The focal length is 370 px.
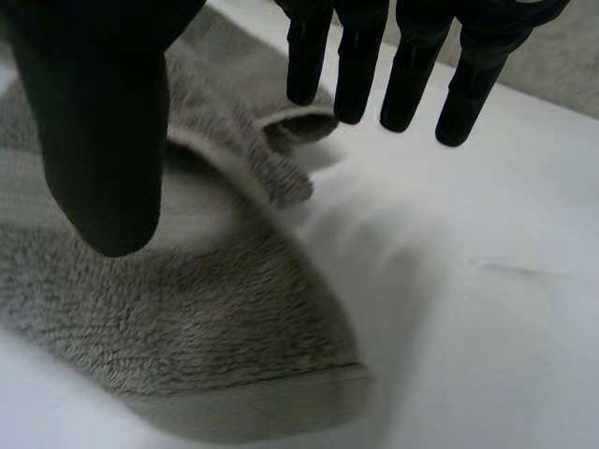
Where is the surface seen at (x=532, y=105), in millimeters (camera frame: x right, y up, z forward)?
(352, 174, 545)

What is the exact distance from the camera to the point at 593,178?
38.0cm

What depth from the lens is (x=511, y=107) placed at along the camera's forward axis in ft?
1.704

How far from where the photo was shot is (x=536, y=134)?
0.451m

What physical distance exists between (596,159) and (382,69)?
30.2 cm

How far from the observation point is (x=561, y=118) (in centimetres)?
52.2

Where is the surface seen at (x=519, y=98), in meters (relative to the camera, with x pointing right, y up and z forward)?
(0.344, 0.189, 0.562)

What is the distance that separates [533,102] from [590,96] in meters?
0.083

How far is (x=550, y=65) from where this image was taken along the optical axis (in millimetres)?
571

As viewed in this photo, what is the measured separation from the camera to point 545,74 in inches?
22.83

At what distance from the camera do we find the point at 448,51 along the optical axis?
0.653 m

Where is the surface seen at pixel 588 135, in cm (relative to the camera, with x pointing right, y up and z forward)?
(38.7, 11.4, 48.3)

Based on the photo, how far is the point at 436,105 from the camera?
463mm

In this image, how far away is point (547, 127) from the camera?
0.477 m
